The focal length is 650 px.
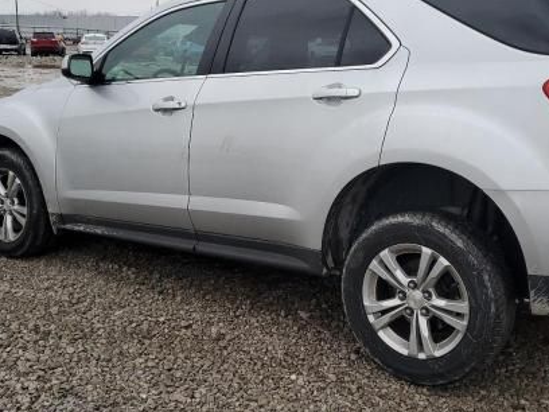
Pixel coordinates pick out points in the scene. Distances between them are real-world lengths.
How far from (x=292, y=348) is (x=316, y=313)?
45cm

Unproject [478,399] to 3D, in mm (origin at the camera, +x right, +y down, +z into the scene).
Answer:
(854, 809, 2679)

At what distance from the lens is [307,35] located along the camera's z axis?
311cm

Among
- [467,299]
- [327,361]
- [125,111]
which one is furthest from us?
[125,111]

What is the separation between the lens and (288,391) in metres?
2.78

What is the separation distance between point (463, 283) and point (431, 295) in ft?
0.54

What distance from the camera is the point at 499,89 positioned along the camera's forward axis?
2433mm

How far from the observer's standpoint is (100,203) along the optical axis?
3.93m

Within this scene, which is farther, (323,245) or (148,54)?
(148,54)

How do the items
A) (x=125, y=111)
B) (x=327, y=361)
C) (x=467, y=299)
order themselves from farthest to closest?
(x=125, y=111) → (x=327, y=361) → (x=467, y=299)

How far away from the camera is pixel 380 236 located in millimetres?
2736

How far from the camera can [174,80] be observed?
3.58 meters

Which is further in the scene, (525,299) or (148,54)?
(148,54)

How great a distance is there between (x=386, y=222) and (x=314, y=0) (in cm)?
118

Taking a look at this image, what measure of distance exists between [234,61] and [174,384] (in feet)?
5.31

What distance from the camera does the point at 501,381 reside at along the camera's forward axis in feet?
9.24

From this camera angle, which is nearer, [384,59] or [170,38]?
[384,59]

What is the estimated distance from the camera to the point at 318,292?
390cm

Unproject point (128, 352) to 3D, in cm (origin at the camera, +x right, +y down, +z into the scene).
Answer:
(-69, 69, 315)

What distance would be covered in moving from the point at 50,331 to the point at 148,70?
1.54 metres

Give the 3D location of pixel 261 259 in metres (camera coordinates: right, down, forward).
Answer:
(-0.06, 0.26, 3.23)

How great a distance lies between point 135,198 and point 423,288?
71.0 inches

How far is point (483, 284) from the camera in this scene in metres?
2.48
